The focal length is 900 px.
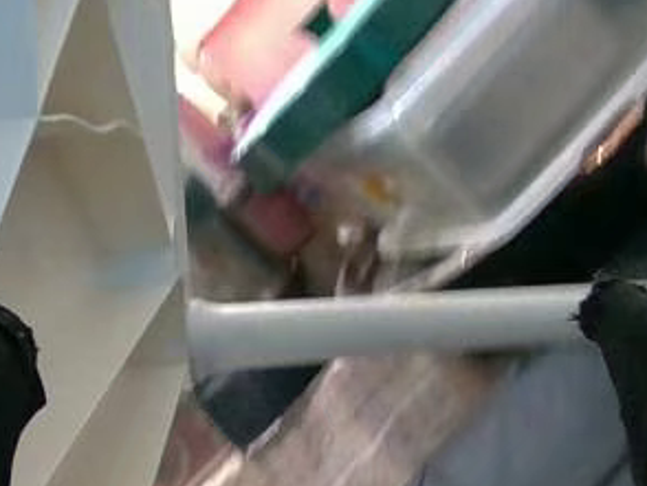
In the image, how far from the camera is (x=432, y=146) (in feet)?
2.673

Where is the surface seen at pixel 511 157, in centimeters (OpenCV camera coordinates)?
(16.7, -7.6, 82.0)

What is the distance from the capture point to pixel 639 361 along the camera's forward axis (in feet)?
0.313

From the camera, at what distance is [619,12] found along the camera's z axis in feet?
2.694

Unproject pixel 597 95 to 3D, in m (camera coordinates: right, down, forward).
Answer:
(0.243, -0.131, 0.824)

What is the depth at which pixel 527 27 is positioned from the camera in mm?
819

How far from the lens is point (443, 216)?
905mm

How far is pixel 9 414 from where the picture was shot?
90 millimetres

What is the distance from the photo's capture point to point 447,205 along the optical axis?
34.28 inches

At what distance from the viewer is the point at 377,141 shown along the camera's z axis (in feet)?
2.772

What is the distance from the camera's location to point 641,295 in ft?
0.335
